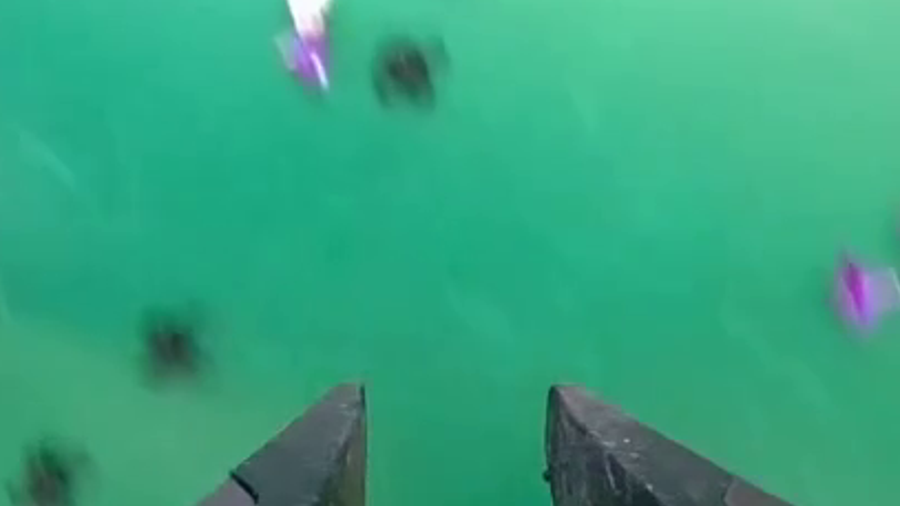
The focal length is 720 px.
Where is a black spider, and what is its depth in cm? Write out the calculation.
Position in the image: (405, 60)
Endpoints: (377, 68), (432, 75)
Span in pixels = √((432 - 377)² + (75 - 68)²) = 55 px
Real span ≈ 2.3 cm
Depth = focal length × real span / span in pixels = 720 × 2.3 / 55 = 30.1 cm
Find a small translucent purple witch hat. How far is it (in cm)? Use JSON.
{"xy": [867, 294], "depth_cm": 23.7}
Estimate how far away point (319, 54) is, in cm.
29.7
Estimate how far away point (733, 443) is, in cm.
23.3
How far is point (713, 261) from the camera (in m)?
0.248
